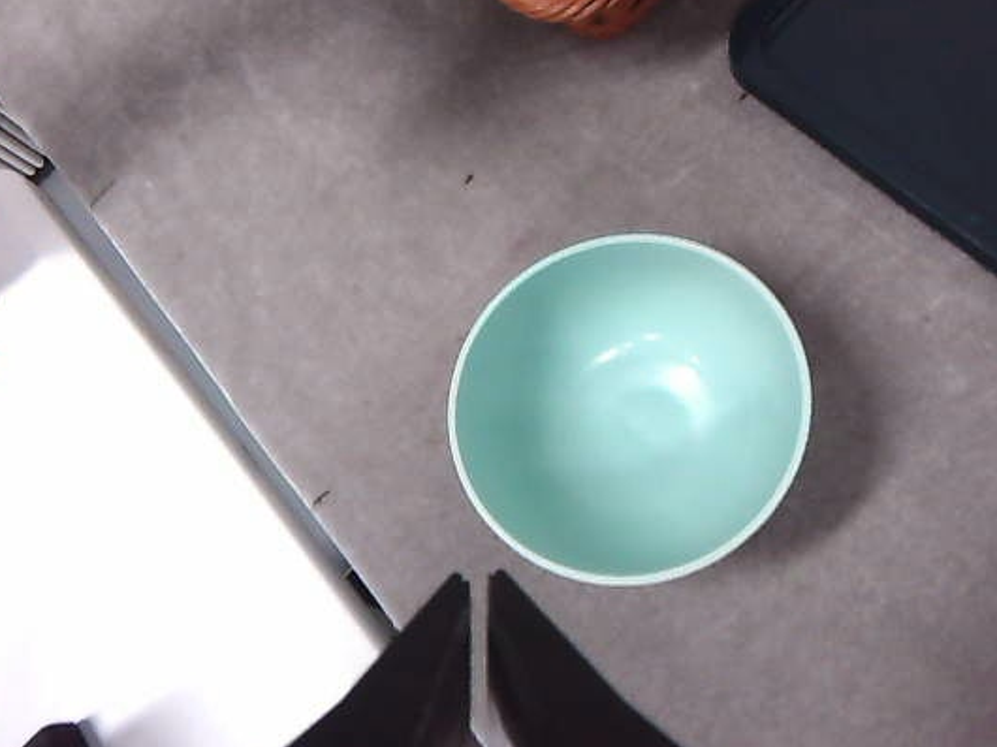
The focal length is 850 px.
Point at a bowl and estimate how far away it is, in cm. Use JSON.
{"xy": [629, 407], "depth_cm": 32.7}
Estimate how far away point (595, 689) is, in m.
0.087
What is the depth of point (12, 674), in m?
0.393
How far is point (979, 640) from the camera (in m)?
0.278
